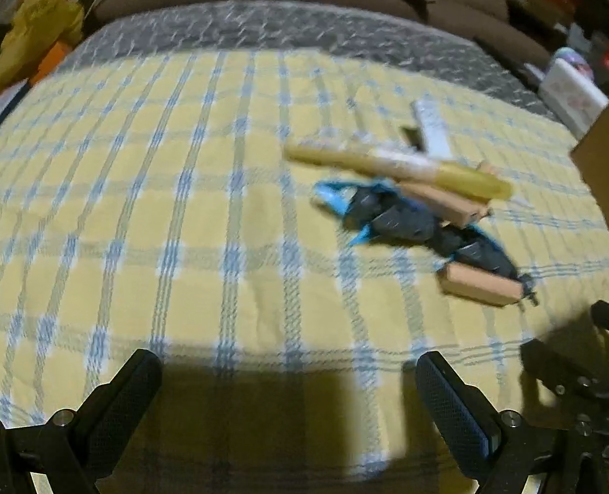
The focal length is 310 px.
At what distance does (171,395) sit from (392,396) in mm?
88

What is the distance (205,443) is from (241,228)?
0.321 feet

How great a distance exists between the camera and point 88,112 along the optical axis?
0.191 metres

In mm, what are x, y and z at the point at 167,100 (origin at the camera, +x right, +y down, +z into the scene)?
(-103, -116, 201)

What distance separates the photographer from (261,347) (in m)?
0.116

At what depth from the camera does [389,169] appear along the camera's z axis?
6.58 inches

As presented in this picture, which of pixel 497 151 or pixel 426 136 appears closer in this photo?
pixel 426 136

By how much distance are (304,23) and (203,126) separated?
0.277 m

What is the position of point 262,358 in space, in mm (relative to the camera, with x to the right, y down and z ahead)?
(-16, 44, 114)

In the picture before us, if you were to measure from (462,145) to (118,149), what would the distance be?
259 mm

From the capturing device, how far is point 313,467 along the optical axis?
93 mm

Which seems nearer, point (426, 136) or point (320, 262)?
point (320, 262)

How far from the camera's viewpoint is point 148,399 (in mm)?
88

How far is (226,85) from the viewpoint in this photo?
0.711ft

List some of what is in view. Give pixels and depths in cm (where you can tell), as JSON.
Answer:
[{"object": "toy", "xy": [408, 222], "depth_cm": 14.0}, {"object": "white box", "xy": [573, 93]}, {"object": "tube", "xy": [394, 168], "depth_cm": 16.6}, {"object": "block", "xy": [478, 285], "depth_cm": 13.3}]

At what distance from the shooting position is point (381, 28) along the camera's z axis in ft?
1.225

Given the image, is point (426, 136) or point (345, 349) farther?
point (426, 136)

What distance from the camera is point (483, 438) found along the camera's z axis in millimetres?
57
